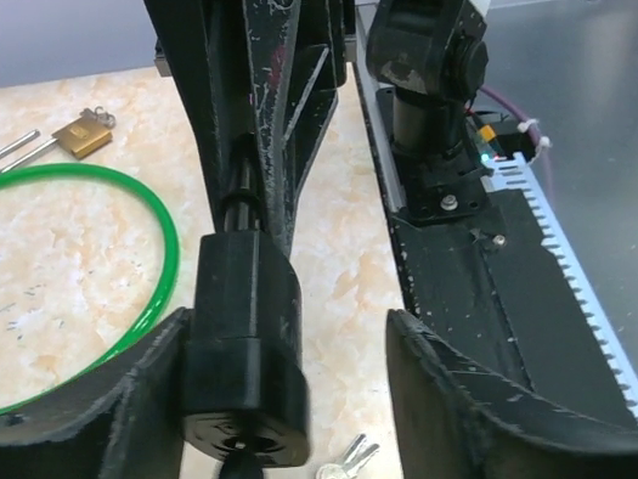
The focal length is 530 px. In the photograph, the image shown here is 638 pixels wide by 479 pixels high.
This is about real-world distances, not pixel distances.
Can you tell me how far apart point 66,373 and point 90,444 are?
35.2 centimetres

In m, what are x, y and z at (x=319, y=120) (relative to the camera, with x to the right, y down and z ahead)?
(0.000, -0.044, 0.195)

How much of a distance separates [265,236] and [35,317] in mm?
359

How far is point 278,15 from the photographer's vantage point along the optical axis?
14.5 cm

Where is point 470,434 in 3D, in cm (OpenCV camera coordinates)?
(2.4, 3.1, 8.4)

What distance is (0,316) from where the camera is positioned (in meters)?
0.420

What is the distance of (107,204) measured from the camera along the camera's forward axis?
0.500 m

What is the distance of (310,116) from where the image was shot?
0.194 meters

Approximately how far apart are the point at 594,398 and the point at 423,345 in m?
0.273

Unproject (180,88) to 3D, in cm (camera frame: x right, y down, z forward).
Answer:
(-4.1, -4.5, 15.4)

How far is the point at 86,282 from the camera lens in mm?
437

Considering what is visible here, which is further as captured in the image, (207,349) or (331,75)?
(331,75)

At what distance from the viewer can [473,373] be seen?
0.099 m

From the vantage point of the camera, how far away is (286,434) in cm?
11.9

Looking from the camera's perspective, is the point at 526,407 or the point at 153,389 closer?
the point at 526,407

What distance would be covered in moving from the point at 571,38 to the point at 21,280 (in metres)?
0.632

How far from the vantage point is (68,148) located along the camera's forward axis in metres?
0.554

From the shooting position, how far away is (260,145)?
153mm

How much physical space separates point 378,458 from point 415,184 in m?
0.237

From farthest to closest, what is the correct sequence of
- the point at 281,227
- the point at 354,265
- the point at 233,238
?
the point at 354,265 → the point at 281,227 → the point at 233,238

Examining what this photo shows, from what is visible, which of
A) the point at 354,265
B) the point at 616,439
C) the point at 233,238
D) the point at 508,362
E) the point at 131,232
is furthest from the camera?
the point at 131,232

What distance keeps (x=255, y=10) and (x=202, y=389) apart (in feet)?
0.331

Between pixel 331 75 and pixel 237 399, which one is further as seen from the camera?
pixel 331 75
